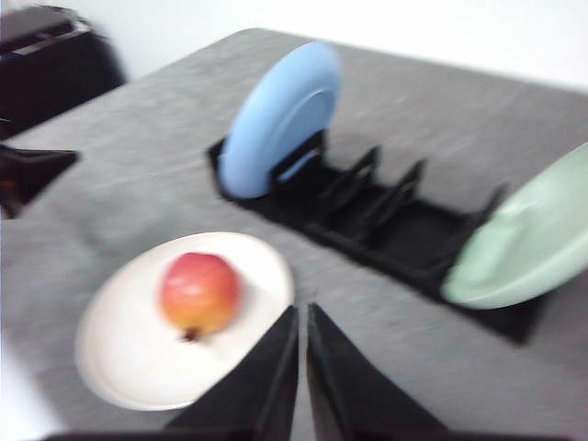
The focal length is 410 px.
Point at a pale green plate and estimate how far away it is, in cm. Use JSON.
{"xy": [529, 248], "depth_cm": 39.0}
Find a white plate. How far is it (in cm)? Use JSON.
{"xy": [135, 362], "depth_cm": 39.0}
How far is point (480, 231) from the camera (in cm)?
43.1
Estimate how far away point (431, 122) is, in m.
0.65
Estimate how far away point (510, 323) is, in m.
0.36
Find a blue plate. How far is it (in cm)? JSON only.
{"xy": [288, 106], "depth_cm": 42.8}
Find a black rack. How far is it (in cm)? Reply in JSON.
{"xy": [402, 234], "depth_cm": 47.8}
